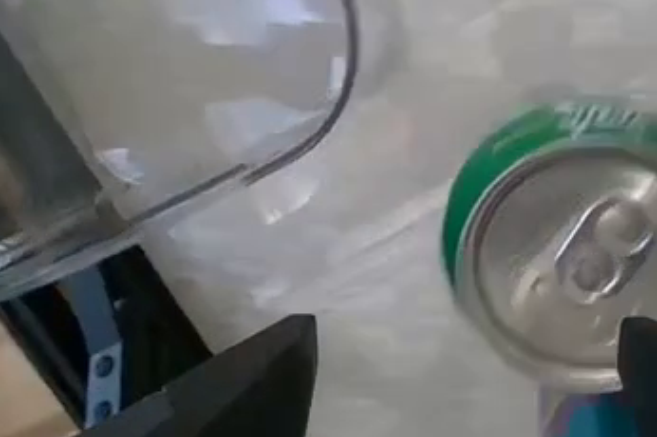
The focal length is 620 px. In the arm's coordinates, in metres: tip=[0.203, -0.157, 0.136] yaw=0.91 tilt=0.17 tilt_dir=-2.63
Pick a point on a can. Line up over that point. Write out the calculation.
Can: at (589, 221)
Spot straight below the gripper: (485, 302)
Offset right in the picture ≈ 0.020 m
Offset up in the picture ≈ 0.018 m
Picture right, in the arm's axes = (cos(yaw), sin(yaw)) = (cos(0.91), sin(0.91)) = (0.614, 0.790)
Picture up, in the arm's axes = (-sin(yaw), cos(yaw)) = (-0.790, 0.614)
Move = offset right × picture right + offset up × picture up = 0.020 × (0.614, 0.790) + 0.018 × (-0.790, 0.614) = (-0.002, 0.027) m
Goal = tip + move = (0.203, -0.157) + (-0.002, 0.027) = (0.201, -0.130) m
Distance to move = √((-0.002)² + 0.027²) = 0.027 m
Lined up before moving (within 0.02 m)? 0.027 ≥ 0.02, so no
